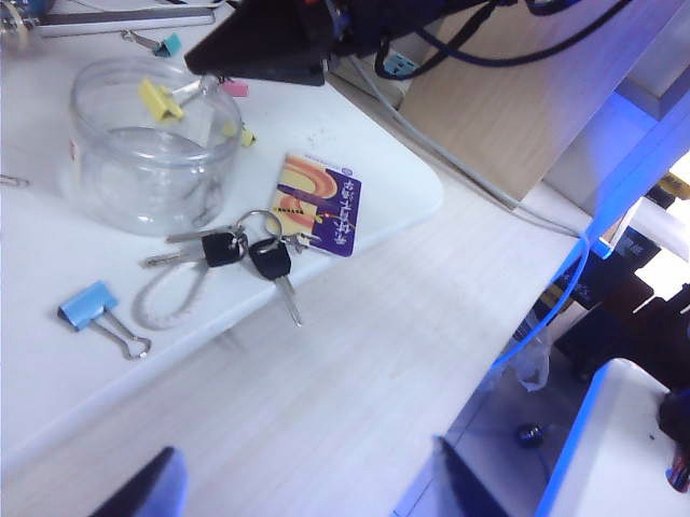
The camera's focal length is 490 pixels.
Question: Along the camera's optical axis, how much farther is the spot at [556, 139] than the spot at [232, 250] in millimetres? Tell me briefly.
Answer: Around 244 millimeters deeper.

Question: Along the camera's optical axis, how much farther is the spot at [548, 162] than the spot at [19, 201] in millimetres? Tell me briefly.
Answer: Around 279 millimeters deeper.

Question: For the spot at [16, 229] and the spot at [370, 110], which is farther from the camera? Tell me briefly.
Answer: The farther one is the spot at [370, 110].

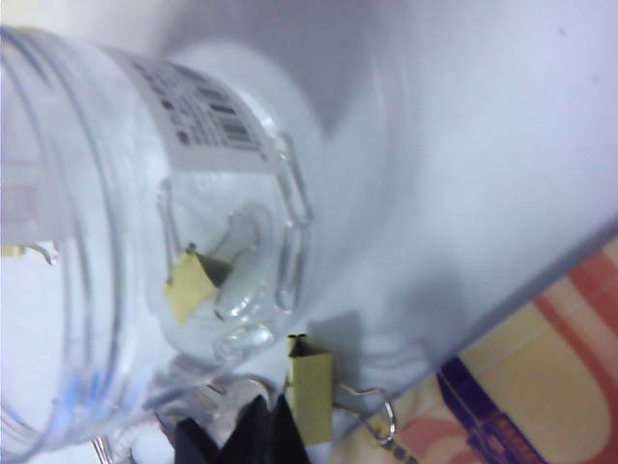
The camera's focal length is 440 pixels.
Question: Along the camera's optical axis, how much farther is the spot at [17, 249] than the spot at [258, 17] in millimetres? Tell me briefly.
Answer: Around 97 millimeters deeper.

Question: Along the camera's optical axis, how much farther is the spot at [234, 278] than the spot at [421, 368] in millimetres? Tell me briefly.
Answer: Around 29 millimeters deeper.

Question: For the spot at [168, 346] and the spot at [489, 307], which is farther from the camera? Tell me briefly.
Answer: The farther one is the spot at [168, 346].

